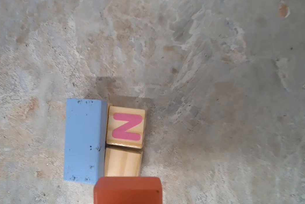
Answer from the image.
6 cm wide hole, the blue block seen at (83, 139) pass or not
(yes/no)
yes
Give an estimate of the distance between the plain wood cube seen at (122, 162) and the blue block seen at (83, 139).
3.6 cm
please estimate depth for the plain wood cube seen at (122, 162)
16.1 cm
